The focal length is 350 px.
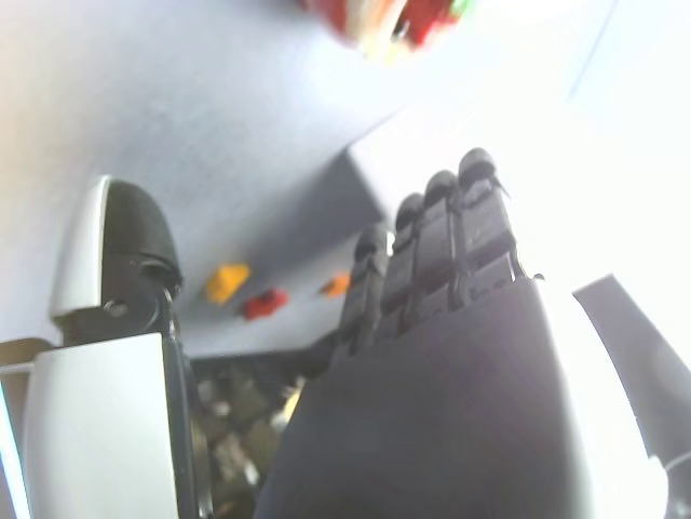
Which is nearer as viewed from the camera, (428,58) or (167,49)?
(167,49)

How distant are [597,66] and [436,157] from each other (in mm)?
235

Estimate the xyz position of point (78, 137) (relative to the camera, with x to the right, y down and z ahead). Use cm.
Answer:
(-13.8, -6.5, 16.5)

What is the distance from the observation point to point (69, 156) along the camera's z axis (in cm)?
17.1

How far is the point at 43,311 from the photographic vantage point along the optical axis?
26.4 centimetres

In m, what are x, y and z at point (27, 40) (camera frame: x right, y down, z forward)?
(-0.125, -0.086, 0.124)

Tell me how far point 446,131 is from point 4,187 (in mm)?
260

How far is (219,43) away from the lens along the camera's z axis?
0.532 feet

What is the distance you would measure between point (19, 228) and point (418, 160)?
0.806ft

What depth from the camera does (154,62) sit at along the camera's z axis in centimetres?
15.4

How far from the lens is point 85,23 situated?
129 millimetres

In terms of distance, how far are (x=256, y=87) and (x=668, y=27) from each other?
0.333m

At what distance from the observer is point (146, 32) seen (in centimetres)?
14.3

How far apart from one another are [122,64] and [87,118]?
32 mm

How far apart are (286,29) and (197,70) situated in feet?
0.156

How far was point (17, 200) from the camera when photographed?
0.176 m

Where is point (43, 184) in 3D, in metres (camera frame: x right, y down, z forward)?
(-0.165, -0.046, 0.176)

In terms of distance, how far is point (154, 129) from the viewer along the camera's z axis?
0.599 feet

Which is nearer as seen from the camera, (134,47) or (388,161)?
(134,47)

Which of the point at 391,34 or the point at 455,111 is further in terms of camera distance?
the point at 455,111

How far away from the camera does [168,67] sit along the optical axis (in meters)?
0.159
